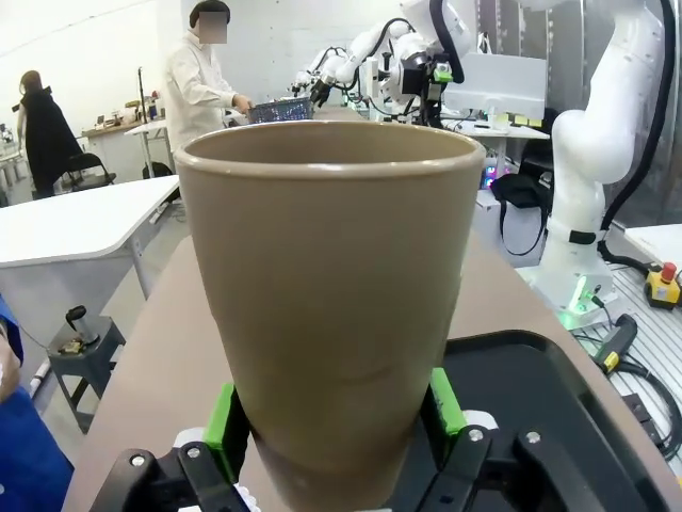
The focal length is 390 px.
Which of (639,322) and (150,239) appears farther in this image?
(150,239)

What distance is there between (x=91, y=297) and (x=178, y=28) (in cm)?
267.1

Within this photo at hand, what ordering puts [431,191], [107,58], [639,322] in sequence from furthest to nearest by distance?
[107,58]
[639,322]
[431,191]

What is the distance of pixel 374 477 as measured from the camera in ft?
0.39

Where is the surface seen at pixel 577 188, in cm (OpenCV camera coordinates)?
(43.6, -13.5, 61.1)

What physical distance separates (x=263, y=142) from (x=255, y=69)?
458.6 cm

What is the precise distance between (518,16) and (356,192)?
4599 millimetres

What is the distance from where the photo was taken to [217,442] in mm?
99

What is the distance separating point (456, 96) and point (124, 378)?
2.09 m

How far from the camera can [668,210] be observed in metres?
2.21

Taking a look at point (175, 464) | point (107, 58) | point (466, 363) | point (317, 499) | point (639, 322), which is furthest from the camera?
point (107, 58)

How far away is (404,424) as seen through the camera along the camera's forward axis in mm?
109

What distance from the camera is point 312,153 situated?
4.91 inches

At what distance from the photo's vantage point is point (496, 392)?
0.37m

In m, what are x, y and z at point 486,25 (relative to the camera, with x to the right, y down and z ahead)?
(1.803, -2.911, 3.901)

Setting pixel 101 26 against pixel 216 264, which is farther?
pixel 101 26

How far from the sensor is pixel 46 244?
2.651 ft

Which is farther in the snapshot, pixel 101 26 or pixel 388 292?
pixel 101 26

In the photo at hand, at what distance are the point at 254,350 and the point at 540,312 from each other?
1.650 feet

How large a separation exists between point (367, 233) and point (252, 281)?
0.083 feet

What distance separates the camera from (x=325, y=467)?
0.355ft

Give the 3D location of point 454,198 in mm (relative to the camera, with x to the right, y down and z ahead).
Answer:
(22, -12, 73)

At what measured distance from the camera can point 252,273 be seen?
7.4cm
